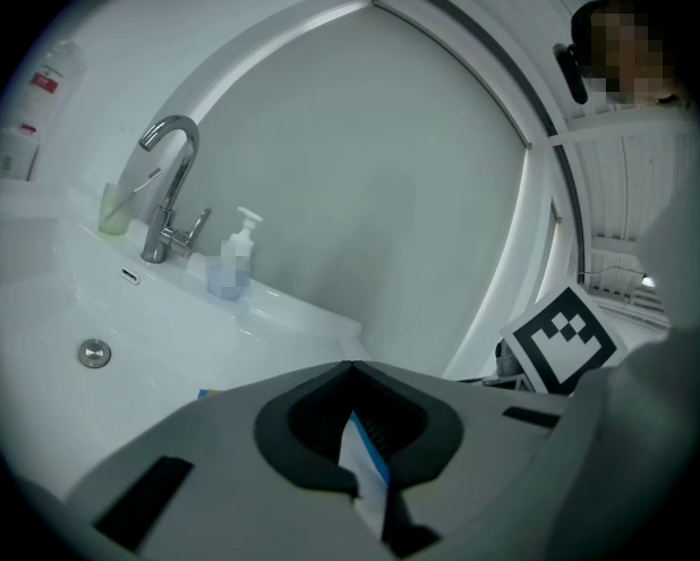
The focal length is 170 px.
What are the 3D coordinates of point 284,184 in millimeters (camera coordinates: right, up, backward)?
(-188, 280, -440)

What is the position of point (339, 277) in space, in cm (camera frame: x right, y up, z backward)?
(-3.4, 1.1, -54.3)

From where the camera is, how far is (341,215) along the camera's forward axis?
50.8 cm

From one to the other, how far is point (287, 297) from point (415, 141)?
0.722 m

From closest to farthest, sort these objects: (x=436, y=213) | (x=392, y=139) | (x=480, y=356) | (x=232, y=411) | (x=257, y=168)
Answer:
(x=232, y=411) → (x=257, y=168) → (x=392, y=139) → (x=436, y=213) → (x=480, y=356)

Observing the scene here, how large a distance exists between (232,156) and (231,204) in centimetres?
14.8

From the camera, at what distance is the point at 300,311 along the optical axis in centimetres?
38.8

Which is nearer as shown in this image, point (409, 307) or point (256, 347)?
point (256, 347)

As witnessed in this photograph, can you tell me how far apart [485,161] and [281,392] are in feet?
3.924

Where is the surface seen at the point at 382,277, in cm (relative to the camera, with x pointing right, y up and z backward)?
(11.3, 1.2, -59.2)

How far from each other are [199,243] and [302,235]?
1.011 ft

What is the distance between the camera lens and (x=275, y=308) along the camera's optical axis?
362 mm

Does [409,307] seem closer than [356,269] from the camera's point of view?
No

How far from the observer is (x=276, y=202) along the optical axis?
0.444 m

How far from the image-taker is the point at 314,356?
318 mm

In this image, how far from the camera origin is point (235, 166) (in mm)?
383

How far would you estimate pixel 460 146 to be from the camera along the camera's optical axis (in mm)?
603

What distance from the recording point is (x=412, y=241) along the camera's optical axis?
606 mm

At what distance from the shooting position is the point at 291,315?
1.240ft

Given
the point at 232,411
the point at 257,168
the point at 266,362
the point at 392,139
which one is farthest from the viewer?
the point at 392,139

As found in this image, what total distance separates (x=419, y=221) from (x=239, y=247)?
58.8 cm

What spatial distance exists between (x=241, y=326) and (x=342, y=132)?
0.621 metres

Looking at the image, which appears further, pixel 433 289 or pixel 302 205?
pixel 433 289
